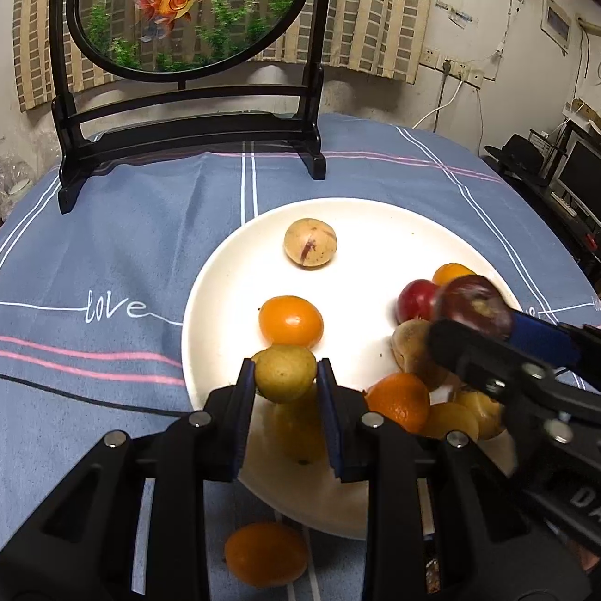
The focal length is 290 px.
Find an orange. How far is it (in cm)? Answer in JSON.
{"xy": [288, 320], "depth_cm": 15.5}
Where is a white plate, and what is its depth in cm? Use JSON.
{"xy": [389, 247], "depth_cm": 23.9}
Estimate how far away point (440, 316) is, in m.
0.11
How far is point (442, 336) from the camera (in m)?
0.09
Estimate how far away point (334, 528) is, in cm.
9.1
